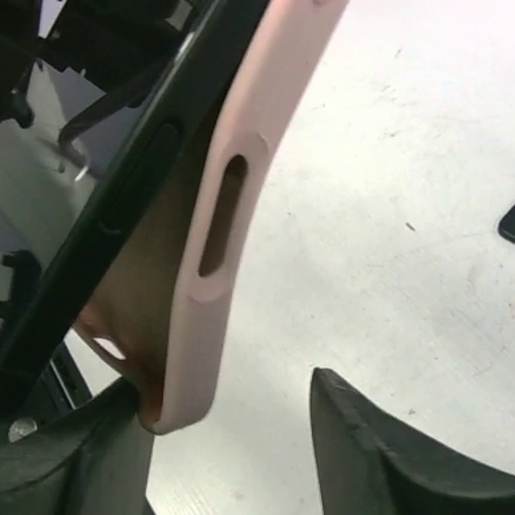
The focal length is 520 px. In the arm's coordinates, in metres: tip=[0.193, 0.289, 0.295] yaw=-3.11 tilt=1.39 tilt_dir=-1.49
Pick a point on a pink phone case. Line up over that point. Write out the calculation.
Pink phone case: pixel (161, 304)
Going straight down, the gripper lands at: (235, 378)
Error right in the picture ≈ 0.004 m
Error up in the picture ≈ -0.012 m (measured parallel to the ground, though from here the point appears above the landing spot)
Picture right, in the arm's axes = (cos(yaw), sin(yaw)) = (cos(-3.11), sin(-3.11)) = (-1.000, -0.032)
Picture up, in the arm's axes = (-sin(yaw), cos(yaw)) = (0.032, -1.000)
Move = error right · picture right + error up · picture up = 0.004 · (-1.000, -0.032) + (-0.012) · (0.032, -1.000) = (-0.004, 0.012) m
Goal = tip + move = (0.193, 0.289) + (-0.004, 0.012) = (0.189, 0.301) m
Length of the move = √((-0.004)² + 0.012²) = 0.013 m
Lined up already (within 0.02 m)? 0.013 < 0.02, so yes
